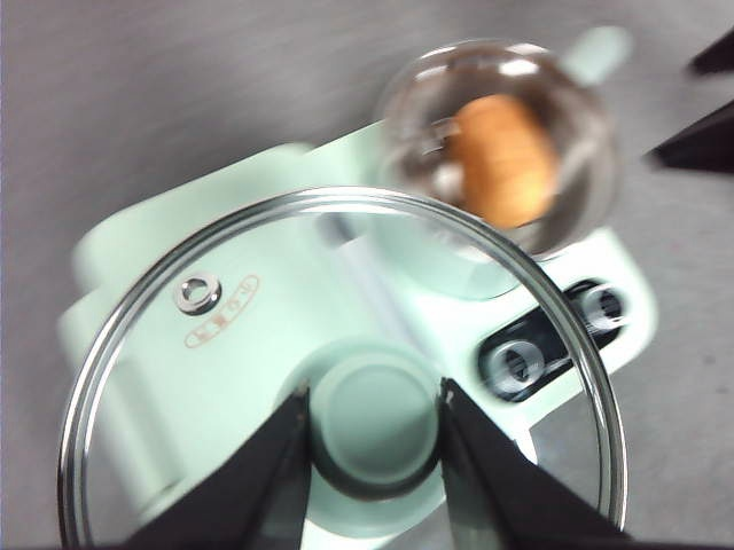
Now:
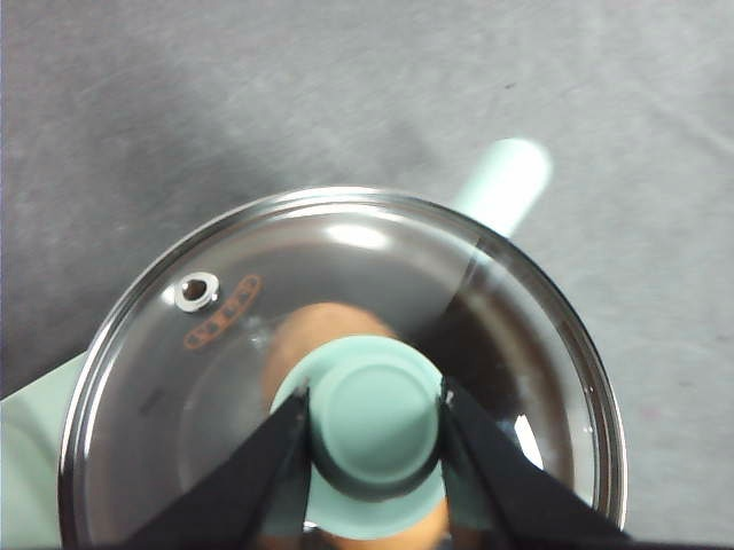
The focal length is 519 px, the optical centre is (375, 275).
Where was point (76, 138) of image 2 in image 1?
[305, 39]
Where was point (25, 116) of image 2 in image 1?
[274, 24]
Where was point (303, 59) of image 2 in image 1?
out of view
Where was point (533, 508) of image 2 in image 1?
on the gripper
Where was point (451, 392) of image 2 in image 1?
on the gripper
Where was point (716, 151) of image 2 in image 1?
out of view
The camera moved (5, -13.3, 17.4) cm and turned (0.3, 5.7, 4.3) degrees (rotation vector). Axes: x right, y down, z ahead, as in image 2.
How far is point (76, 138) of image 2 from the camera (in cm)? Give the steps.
Same point in image 1: (305, 39)
Lens distortion: small
With the camera's turn undone = (305, 39) rotated by (-0.3, -5.7, -4.3) degrees = (234, 45)
Disparity in x = 234 - 76 = 158 px
Pixels from centre = 234 - 375 = -141 px
Depth = (focal length × move right - pixels from centre × move ahead) / disparity = (519 × 5 - (-141) × 17.4) / 158 = (2595 - (-2453.4)) / 158 = 5048.4 / 158 = 32.0 cm
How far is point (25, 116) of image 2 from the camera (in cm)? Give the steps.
Same point in image 1: (274, 24)
Lens distortion: small
With the camera's turn undone = (274, 24) rotated by (-0.3, -5.7, -4.3) degrees = (200, 31)
Disparity in x = 200 - 25 = 175 px
Pixels from centre = 200 - 375 = -175 px
Depth = (focal length × move right - pixels from centre × move ahead) / disparity = (519 × 5 - (-175) × 17.4) / 175 = (2595 - (-3045)) / 175 = 5640 / 175 = 32.2 cm
